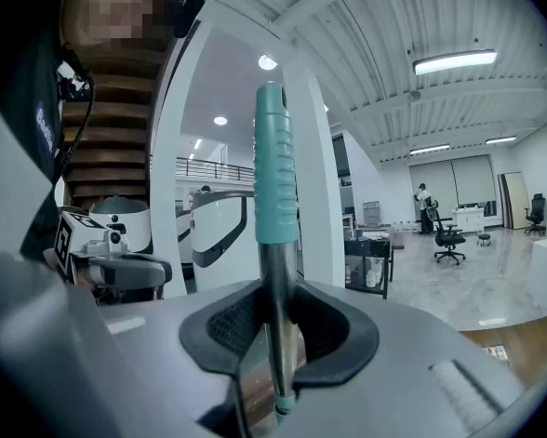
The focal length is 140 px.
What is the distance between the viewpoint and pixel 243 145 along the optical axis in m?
6.825

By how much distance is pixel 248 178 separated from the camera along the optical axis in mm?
7088

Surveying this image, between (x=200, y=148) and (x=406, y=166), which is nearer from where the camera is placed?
(x=406, y=166)

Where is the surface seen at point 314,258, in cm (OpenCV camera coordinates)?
(28.2, 27.2, 92.8)

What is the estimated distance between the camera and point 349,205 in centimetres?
597.2

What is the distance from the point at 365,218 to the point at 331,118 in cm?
453.8

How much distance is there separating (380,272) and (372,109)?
8.239ft

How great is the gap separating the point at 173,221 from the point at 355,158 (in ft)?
21.657

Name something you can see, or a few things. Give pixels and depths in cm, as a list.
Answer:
- bare metal shaft (279, 286): 8.3 cm
- ribbed teal grip (274, 165): 7.6 cm

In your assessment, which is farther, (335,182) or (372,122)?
(372,122)

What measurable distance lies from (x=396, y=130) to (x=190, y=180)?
687.3cm

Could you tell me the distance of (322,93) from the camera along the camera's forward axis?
4.309ft

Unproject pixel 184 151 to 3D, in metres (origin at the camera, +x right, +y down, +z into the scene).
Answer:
(-3.888, -2.873, 5.168)

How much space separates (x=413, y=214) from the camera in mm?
3659

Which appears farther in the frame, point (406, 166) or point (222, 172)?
point (222, 172)

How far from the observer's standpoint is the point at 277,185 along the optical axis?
77 millimetres

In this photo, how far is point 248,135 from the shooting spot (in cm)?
635.8

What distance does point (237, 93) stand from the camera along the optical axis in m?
3.723
